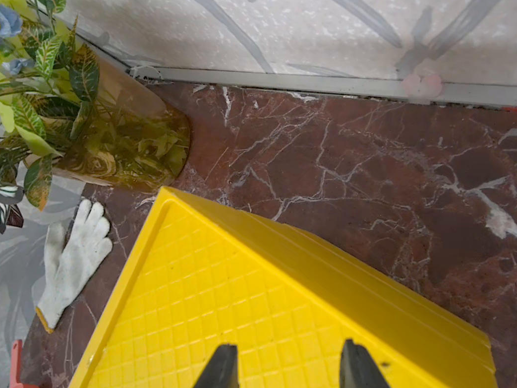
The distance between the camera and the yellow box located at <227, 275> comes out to 6 inches.
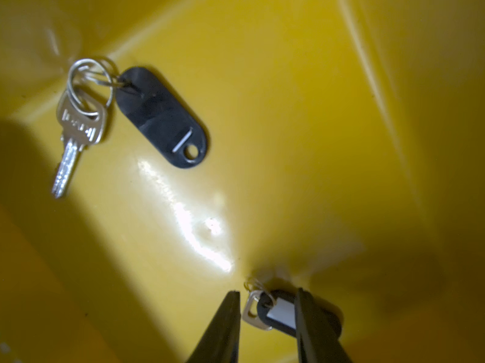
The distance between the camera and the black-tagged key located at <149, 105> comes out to 4 inches.
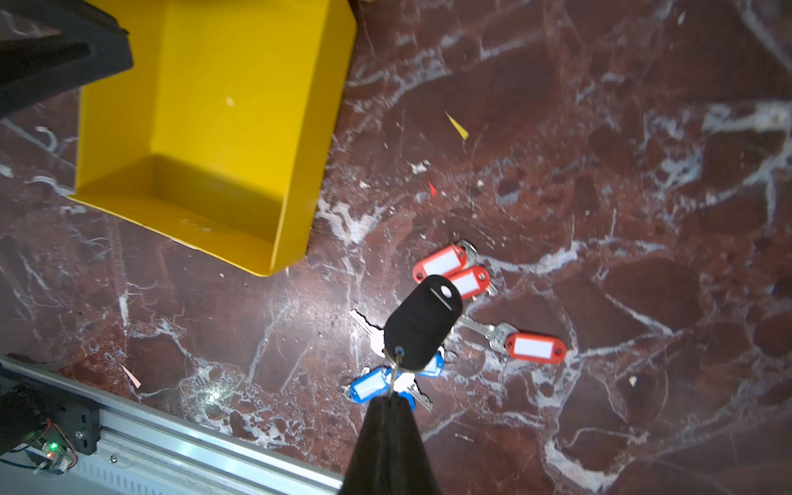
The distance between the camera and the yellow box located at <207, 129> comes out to 10 inches.
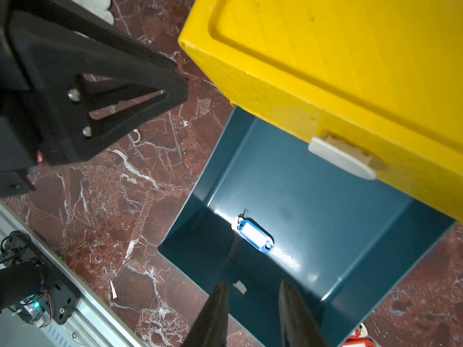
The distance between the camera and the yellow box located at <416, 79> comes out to 3 inches.
